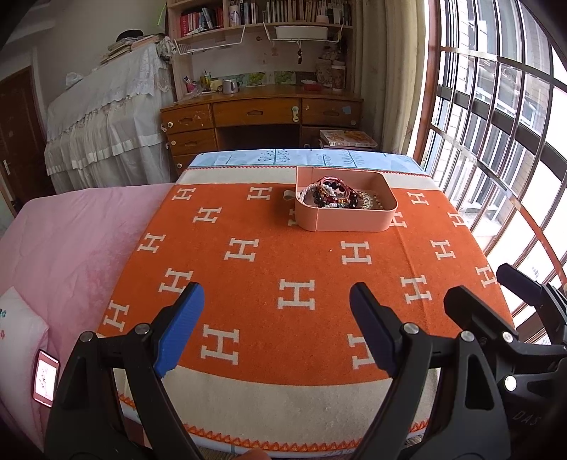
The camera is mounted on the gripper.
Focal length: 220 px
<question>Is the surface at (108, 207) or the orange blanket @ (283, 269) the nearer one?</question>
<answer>the orange blanket @ (283, 269)</answer>
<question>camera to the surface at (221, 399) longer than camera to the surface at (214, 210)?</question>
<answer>no</answer>
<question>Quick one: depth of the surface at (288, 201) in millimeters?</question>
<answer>412 millimetres</answer>
